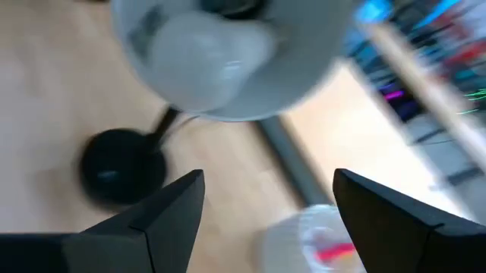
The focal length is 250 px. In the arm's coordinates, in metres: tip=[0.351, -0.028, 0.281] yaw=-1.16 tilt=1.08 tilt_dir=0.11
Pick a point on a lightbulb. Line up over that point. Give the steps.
Lightbulb: at (202, 52)
Where the gripper would land: (143, 270)
Offset right in the picture ≈ -0.040 m (measured in the arm's xy plane; from this camera angle, the point appears right of the landing spot)
Offset up in the picture ≈ 0.072 m
Picture right, in the arm's axes = (cos(yaw), sin(yaw)) = (cos(-1.16), sin(-1.16)) = (0.399, -0.917)
Picture up, in the arm's axes = (-sin(yaw), cos(yaw)) = (0.917, 0.399)
Move = offset right · picture right + offset up · picture up = -0.040 · (0.399, -0.917) + 0.072 · (0.917, 0.399) = (0.050, 0.065) m
New position = tip + move = (0.351, -0.028) + (0.050, 0.065) = (0.401, 0.037) m
Length of the move = √(0.050² + 0.065²) = 0.082 m
Lined up before moving (within 0.02 m)? 0.082 ≥ 0.02, so no
